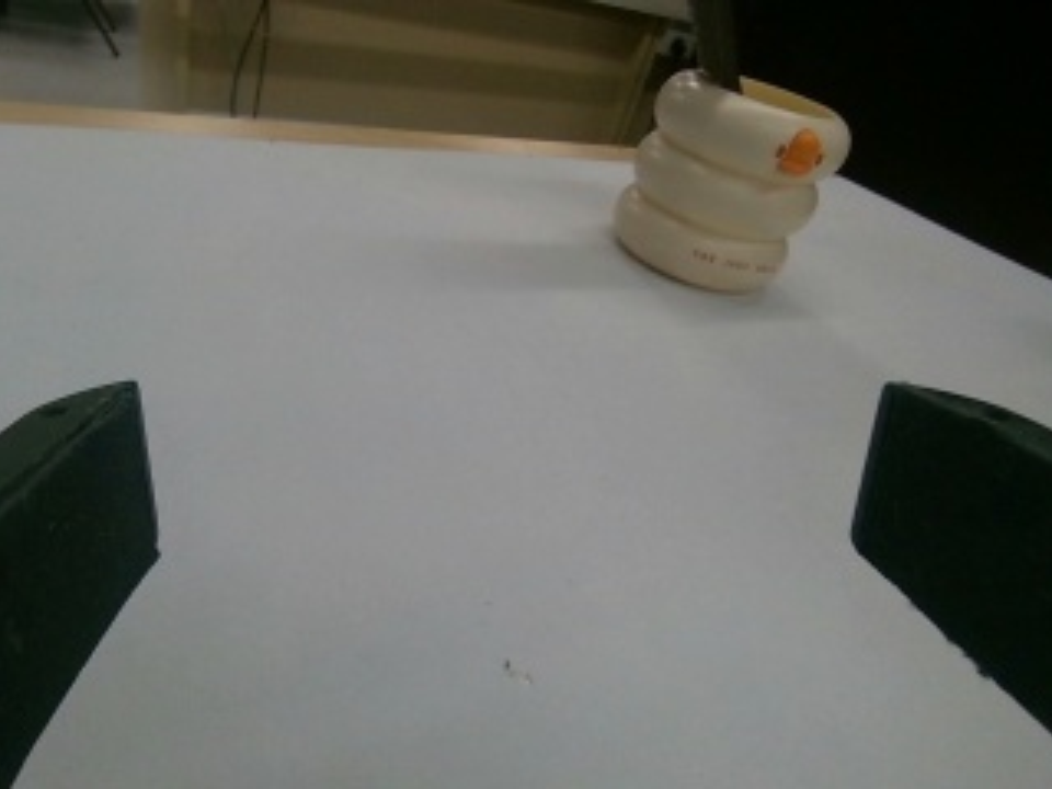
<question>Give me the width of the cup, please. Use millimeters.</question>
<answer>roughly 98 millimeters</answer>
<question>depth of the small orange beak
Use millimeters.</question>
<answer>roughly 346 millimeters</answer>
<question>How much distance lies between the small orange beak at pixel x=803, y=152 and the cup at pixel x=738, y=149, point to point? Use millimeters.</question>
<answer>roughly 30 millimeters</answer>
